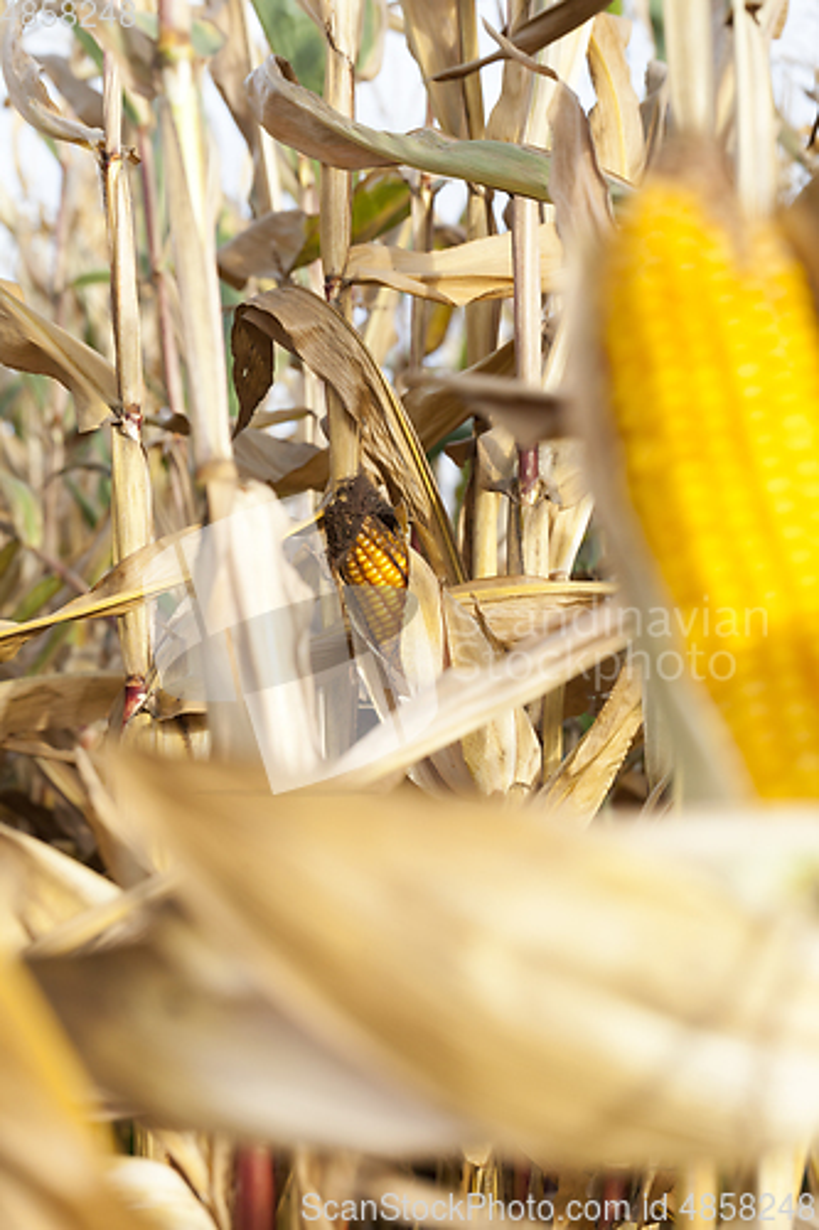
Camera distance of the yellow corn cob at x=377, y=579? It's roughly 73.4 cm from the lens.
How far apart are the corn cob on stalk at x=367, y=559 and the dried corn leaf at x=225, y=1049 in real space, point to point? Roughly 40.8 cm.
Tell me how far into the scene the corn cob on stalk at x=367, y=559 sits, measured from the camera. It's about 73.2 cm away.
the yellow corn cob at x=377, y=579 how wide About 4.0 cm across.
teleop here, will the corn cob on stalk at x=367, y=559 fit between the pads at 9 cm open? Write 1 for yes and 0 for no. 1
